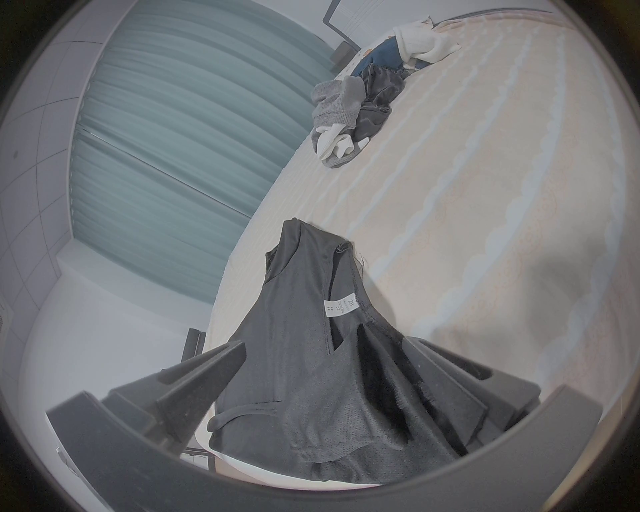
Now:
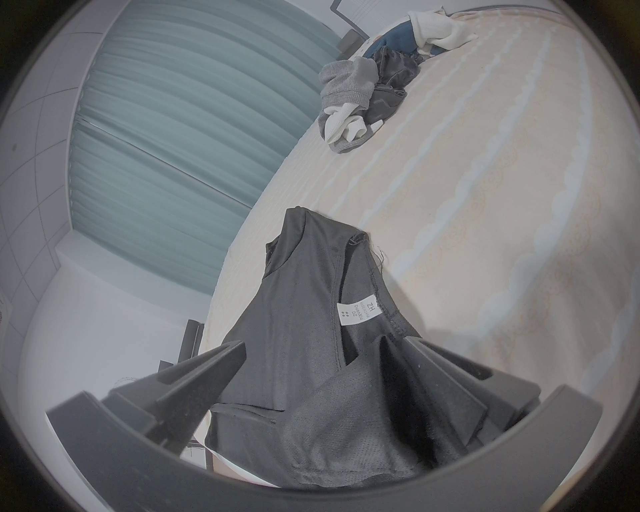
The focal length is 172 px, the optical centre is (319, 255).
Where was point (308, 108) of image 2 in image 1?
[303, 120]
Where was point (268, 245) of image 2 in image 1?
[268, 254]
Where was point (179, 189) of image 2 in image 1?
[180, 199]
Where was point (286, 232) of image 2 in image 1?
[284, 242]
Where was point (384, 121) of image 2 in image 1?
[370, 138]
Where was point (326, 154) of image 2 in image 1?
[320, 168]
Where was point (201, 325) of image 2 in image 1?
[202, 333]
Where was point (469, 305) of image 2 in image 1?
[429, 298]
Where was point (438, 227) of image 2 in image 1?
[407, 236]
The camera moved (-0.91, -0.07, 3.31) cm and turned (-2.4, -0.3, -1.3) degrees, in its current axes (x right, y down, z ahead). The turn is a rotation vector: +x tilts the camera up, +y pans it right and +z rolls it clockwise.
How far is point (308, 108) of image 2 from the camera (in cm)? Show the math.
Match in image 1: (303, 120)
Lens distortion: too large to triangulate
Estimated depth ≈ 116.8 cm
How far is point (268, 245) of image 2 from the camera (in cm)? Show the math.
Match in image 1: (268, 254)
Lens distortion: small
Without the rotation = (268, 254) rotated by (2.4, 0.3, 1.3) degrees = (269, 246)
Disparity in x = 269 - 268 = 1 px, too small to triangulate
Estimated depth ≈ 39.3 cm
